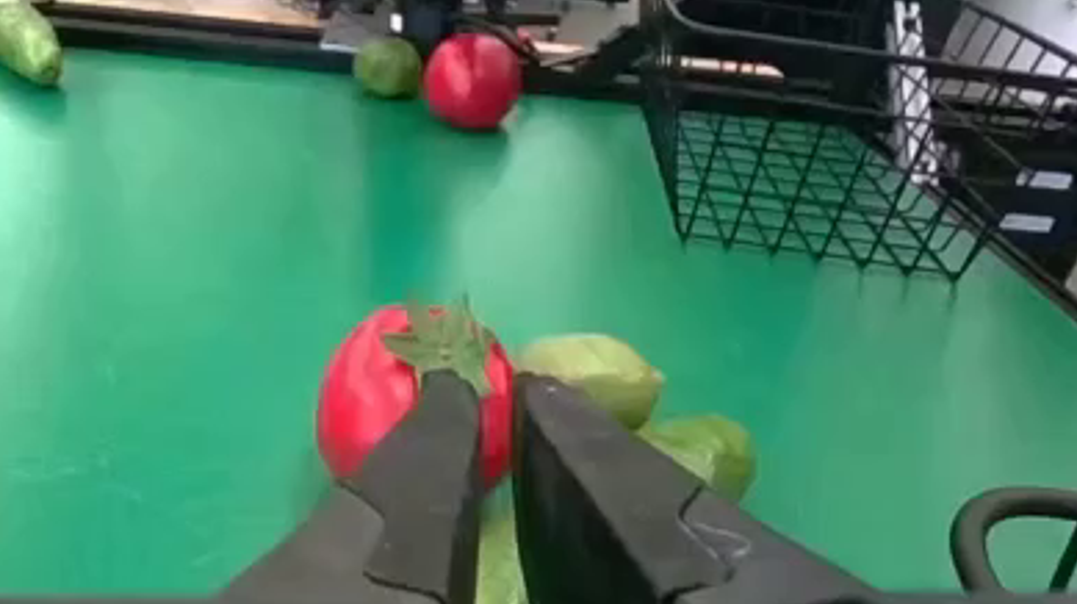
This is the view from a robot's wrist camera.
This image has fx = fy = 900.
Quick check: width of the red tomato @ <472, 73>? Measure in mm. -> Just about 68 mm.
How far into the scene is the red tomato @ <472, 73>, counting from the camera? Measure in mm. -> The camera is 642 mm from the red tomato @ <472, 73>.
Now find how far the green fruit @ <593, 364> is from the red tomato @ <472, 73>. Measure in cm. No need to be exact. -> Close to 36 cm.
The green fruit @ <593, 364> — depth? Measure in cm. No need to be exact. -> It's roughly 32 cm from the lens.
